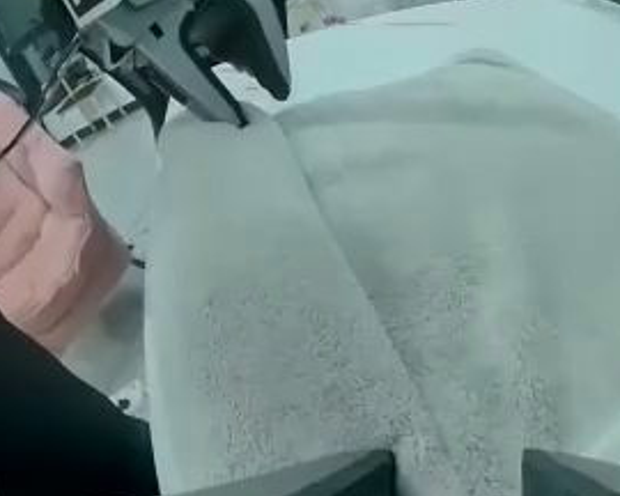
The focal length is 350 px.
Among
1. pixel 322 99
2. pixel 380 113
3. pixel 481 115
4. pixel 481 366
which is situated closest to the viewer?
pixel 481 366

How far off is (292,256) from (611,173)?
192mm

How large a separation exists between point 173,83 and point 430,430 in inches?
10.23

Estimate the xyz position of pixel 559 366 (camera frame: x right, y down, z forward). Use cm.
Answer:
(9.5, 4.8, 10.8)

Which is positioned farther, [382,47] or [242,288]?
[382,47]

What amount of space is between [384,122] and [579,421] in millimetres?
233

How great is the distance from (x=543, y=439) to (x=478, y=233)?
0.103m

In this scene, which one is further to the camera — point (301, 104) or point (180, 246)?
point (301, 104)

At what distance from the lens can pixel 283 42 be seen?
278 millimetres

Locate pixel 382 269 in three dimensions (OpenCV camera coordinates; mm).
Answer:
(33, 10, 165)

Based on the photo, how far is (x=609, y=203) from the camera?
0.143m

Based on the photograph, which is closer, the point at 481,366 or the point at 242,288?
the point at 481,366

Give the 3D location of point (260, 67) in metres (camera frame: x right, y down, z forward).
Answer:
(-0.046, -0.141, 0.281)

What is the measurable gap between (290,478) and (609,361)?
12.8 centimetres

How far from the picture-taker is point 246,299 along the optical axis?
15.9 cm

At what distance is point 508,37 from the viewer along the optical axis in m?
0.325

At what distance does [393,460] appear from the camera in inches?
3.97

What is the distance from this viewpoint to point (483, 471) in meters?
0.097

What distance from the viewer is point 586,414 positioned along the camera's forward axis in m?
0.091

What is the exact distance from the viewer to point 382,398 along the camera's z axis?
11.9cm

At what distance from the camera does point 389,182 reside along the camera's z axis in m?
0.207

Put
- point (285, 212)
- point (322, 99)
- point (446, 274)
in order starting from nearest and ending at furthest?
point (446, 274)
point (285, 212)
point (322, 99)

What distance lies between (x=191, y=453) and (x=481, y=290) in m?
0.140
